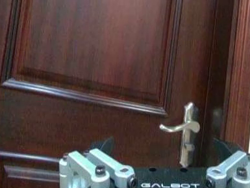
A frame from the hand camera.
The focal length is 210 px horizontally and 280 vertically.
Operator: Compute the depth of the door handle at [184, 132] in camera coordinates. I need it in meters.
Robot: It's roughly 0.611 m from the lens.
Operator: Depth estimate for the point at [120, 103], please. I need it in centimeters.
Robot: About 60.0 cm from the camera.
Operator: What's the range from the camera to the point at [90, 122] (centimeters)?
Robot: I'd estimate 59.4 cm.
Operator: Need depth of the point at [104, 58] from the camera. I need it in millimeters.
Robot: 593 mm, roughly.
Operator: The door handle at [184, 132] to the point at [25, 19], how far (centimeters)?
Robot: Best guess: 48.5 cm.
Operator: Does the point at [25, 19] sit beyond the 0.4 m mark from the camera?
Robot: yes
